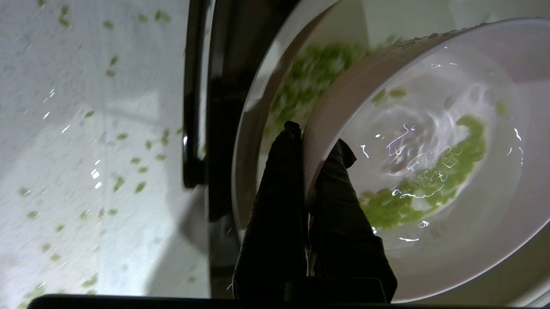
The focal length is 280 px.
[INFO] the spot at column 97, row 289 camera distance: 292 mm.
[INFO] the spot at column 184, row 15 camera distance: 234 mm.
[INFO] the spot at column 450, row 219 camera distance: 195 mm.
